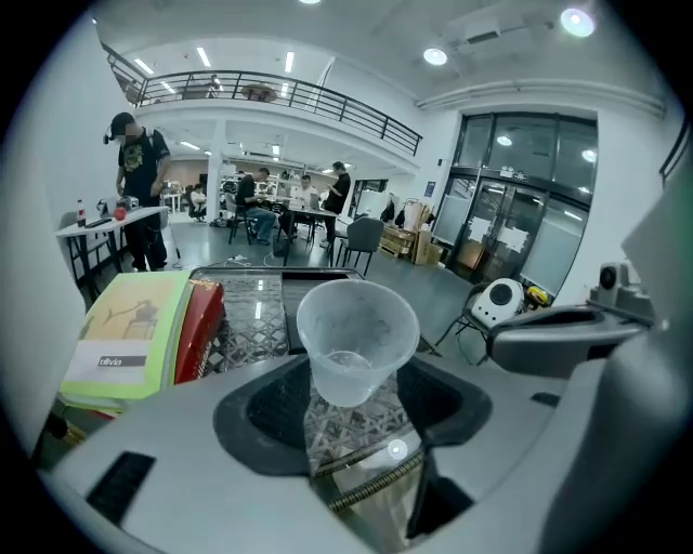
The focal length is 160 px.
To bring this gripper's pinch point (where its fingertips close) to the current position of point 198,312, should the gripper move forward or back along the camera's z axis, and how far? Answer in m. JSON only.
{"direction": "forward", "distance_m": 0.095}

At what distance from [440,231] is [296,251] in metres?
3.927

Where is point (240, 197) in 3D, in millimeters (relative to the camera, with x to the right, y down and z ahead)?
(-1603, -1181, 2059)

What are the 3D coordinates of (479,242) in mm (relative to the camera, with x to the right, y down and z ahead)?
(3129, -791, 3250)

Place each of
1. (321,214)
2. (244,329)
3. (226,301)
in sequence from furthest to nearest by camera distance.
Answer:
(321,214), (226,301), (244,329)

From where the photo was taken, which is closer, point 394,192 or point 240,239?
point 240,239

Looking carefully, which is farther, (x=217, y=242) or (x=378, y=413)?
(x=217, y=242)

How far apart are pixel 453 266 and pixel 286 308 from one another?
4.553 m

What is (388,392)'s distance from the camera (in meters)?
0.258

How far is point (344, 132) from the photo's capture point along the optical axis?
10.454 ft

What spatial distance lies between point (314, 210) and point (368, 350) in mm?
2151

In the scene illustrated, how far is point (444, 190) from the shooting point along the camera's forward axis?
3.942 m

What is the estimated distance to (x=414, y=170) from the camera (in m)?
4.364

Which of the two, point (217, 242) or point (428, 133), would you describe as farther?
point (428, 133)

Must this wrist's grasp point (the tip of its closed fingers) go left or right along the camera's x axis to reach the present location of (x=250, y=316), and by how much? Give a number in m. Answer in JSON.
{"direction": "left", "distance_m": 0.234}

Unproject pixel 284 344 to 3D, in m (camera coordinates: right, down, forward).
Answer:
(-0.128, 0.139, 0.303)

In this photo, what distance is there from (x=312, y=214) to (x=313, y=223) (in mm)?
1203

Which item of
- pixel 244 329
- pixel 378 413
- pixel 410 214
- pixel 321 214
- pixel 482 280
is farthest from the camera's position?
pixel 410 214

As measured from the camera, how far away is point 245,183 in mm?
1990

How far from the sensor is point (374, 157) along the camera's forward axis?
3.938 m

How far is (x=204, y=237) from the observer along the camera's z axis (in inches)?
89.34

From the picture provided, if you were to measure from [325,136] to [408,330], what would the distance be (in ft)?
14.967

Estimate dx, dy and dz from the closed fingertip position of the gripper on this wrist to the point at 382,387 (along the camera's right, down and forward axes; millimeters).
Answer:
(56, 154, 155)

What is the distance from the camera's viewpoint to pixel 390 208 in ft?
16.370

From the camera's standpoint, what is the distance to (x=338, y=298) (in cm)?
10.3

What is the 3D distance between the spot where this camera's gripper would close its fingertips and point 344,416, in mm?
192

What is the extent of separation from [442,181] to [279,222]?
4.285 m
